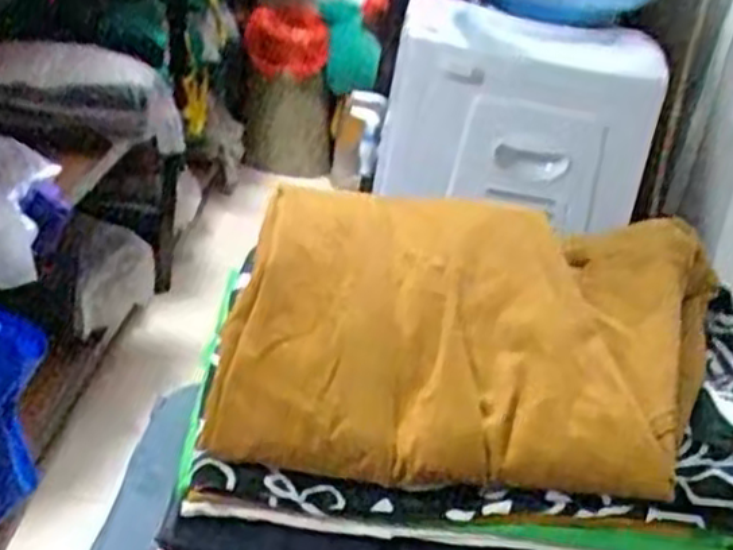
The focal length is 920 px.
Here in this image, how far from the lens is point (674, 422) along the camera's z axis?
0.52 meters

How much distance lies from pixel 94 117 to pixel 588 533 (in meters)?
1.90

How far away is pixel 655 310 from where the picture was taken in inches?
23.00

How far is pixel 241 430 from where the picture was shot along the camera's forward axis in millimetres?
518

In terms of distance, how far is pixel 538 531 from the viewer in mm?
540

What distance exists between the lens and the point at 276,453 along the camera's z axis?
519 mm

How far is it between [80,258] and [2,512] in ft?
3.34

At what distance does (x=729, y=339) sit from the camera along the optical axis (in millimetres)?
645

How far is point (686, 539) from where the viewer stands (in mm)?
537

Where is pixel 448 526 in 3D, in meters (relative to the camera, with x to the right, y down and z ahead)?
(0.048, 0.148, 0.542)

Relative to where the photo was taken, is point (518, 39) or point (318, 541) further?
point (518, 39)

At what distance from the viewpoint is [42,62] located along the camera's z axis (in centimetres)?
224.9

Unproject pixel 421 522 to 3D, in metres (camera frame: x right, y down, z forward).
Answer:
(0.032, 0.146, 0.542)

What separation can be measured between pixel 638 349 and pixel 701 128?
1.881 ft

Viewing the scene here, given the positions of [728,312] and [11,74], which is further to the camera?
[11,74]

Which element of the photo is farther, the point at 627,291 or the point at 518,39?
the point at 518,39

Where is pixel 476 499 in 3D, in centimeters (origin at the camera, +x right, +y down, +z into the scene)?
(6.3, 12.9, 52.8)

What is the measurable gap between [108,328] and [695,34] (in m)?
1.87

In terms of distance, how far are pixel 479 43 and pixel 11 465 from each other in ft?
3.25

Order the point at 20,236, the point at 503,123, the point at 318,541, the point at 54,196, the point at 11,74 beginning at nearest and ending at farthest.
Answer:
1. the point at 318,541
2. the point at 503,123
3. the point at 20,236
4. the point at 54,196
5. the point at 11,74

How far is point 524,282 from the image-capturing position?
0.61 m

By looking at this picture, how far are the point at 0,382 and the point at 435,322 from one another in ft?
3.15

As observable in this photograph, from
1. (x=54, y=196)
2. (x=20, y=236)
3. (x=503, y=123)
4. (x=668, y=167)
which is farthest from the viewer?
(x=54, y=196)
